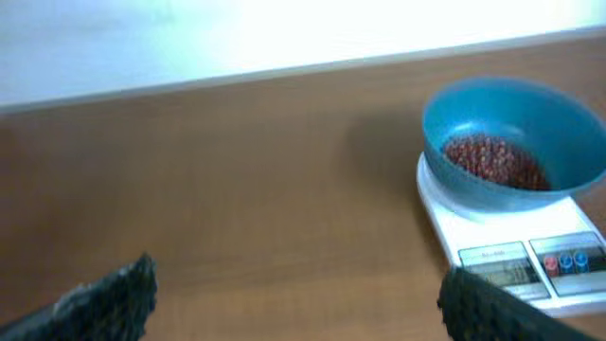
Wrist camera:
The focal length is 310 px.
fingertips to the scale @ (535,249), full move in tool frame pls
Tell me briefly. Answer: You'd move 23.4 cm right, 13.4 cm down and 17.1 cm forward.
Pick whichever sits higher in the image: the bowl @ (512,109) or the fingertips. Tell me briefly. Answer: In the image, the bowl @ (512,109) appears higher than the fingertips.
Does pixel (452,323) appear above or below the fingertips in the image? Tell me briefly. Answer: Pixel (452,323) appears below the fingertips in the image.
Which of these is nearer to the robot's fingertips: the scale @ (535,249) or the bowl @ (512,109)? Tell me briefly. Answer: The closer one is the scale.
